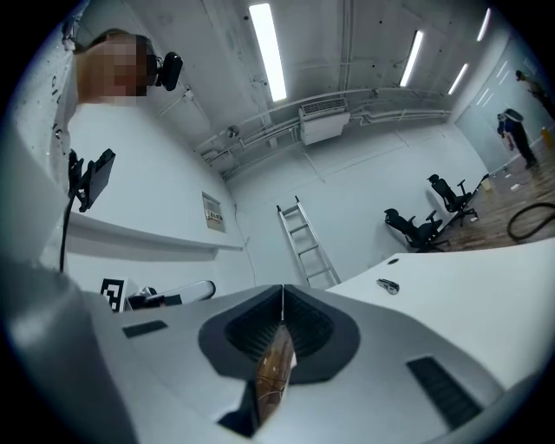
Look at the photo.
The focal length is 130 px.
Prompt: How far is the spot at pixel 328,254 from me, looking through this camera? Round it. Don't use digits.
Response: Two hundred six centimetres

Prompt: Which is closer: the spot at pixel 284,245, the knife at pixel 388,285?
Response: The knife at pixel 388,285

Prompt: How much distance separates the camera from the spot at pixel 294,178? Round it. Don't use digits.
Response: Two hundred fifty-one centimetres

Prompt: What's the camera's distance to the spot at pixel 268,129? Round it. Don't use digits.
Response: Two hundred thirteen centimetres

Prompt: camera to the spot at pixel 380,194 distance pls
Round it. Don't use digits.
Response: Two hundred eighteen centimetres

